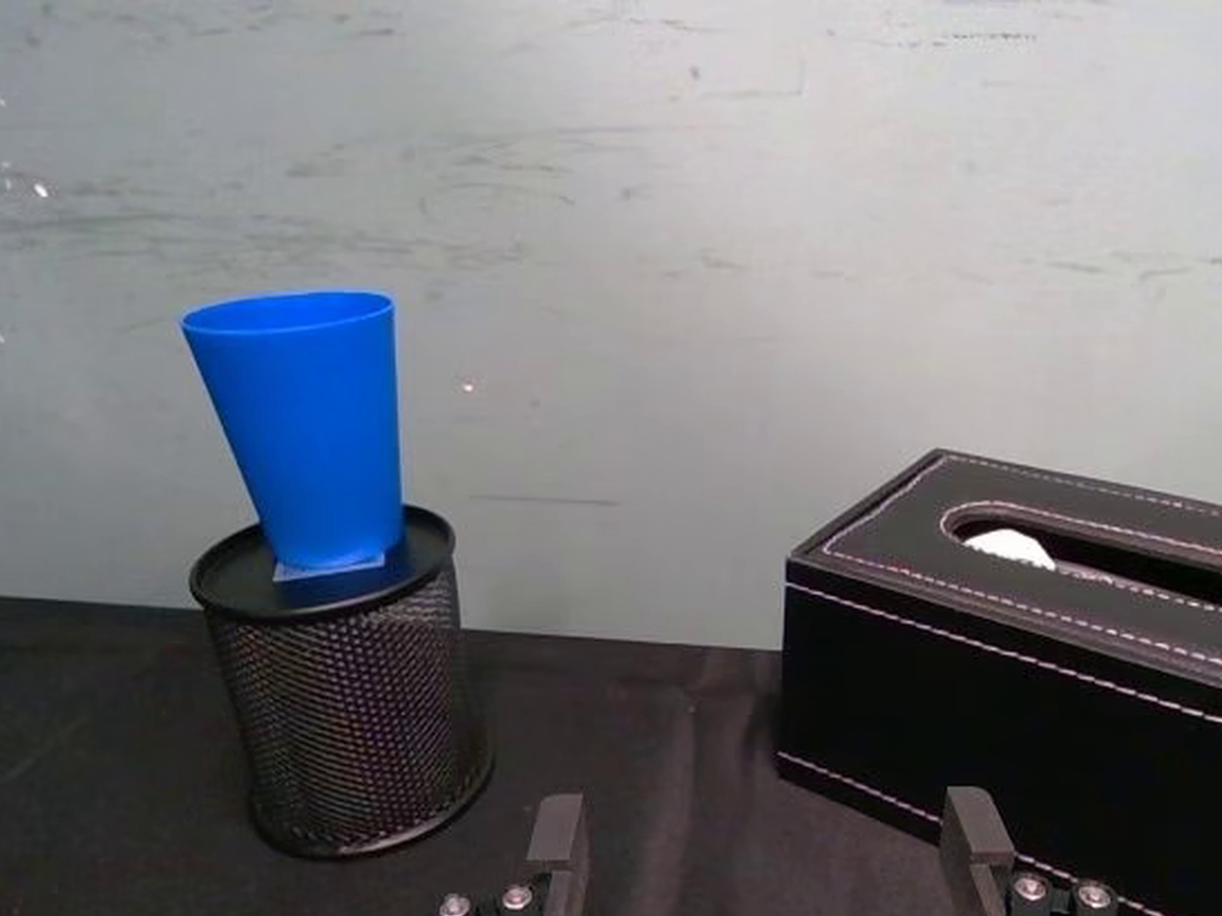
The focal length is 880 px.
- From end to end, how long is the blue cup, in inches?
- About 3.6 inches
